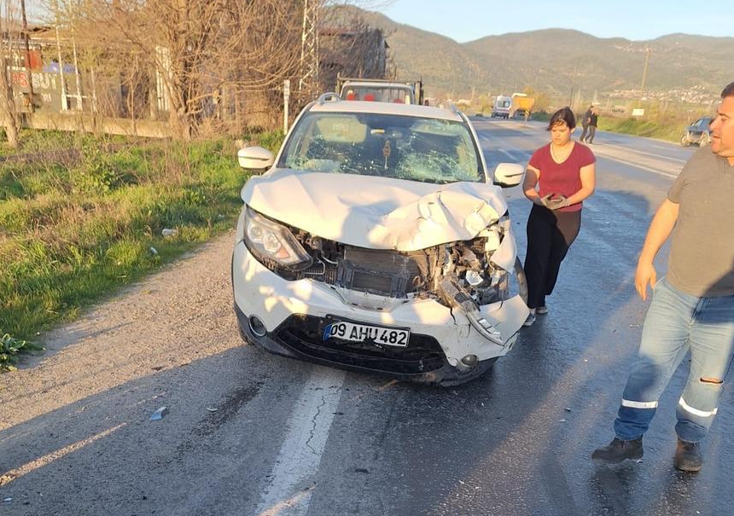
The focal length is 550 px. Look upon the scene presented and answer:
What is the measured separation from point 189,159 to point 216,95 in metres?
5.03

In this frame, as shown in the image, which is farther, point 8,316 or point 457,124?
point 457,124

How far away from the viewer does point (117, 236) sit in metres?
6.32

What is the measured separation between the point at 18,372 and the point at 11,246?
8.43 feet

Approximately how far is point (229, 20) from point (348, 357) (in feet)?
43.5

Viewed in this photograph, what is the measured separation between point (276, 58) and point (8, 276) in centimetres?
1193

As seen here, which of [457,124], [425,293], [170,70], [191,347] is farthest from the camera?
[170,70]

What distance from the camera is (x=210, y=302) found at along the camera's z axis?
16.1 feet

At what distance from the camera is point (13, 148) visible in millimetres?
12804

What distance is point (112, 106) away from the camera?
13487 mm

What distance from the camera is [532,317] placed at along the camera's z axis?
192 inches

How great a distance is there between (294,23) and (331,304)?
1573 centimetres

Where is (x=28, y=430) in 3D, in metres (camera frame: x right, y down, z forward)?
(-1.78, 0.91, 2.89)

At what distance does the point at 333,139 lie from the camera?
4.88m

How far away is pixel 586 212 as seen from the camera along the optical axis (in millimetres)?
9979

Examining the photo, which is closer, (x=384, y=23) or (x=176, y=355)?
(x=176, y=355)

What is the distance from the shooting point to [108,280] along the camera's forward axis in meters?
5.20

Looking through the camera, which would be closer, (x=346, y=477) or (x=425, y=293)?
(x=346, y=477)

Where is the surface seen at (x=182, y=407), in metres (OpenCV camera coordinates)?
(-1.08, 0.87, 3.21)

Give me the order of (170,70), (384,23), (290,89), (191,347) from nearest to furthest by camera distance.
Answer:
(191,347), (170,70), (290,89), (384,23)

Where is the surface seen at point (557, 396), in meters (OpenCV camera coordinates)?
(1.26, 0.91, 3.67)

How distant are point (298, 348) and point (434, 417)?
930 mm

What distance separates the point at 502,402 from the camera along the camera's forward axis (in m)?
3.53
